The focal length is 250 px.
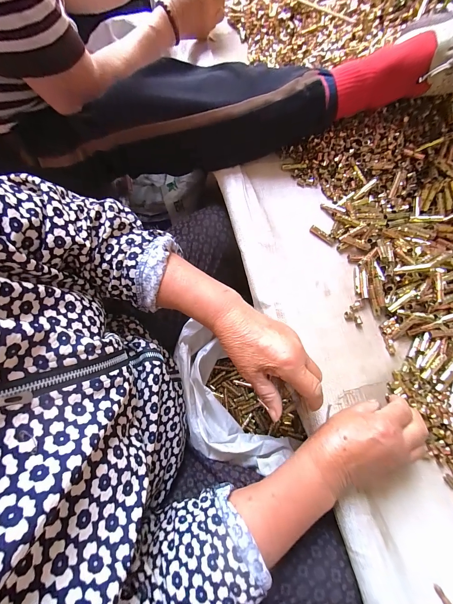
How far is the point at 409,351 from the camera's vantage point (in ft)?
1.106

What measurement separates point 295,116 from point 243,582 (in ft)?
1.798

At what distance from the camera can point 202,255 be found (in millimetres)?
409

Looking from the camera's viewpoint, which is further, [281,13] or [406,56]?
[281,13]

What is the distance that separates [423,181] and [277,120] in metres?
0.249

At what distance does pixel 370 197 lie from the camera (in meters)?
0.410

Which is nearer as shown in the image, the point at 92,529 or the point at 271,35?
the point at 92,529

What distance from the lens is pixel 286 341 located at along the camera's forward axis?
25.8cm

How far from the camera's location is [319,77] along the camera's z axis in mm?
363

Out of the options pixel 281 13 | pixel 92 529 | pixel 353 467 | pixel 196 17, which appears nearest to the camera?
pixel 92 529

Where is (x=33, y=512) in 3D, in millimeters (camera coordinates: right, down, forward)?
(-111, 122, 146)

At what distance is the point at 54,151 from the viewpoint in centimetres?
50.4

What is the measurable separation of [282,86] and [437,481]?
1.801 feet

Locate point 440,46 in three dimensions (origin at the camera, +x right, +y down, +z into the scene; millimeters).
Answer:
(265, -317, 314)

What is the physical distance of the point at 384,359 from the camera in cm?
33.6

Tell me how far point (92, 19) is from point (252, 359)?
87.3 centimetres

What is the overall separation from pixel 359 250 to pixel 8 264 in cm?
41.7

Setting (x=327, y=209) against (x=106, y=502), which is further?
(x=327, y=209)

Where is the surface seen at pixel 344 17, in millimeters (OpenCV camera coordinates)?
(245, -590, 526)

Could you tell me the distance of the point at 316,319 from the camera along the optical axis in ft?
1.143

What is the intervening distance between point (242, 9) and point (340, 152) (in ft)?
1.543

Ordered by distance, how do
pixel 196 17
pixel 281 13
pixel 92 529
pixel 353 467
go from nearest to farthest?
pixel 92 529 < pixel 353 467 < pixel 196 17 < pixel 281 13

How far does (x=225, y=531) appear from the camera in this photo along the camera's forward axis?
236mm
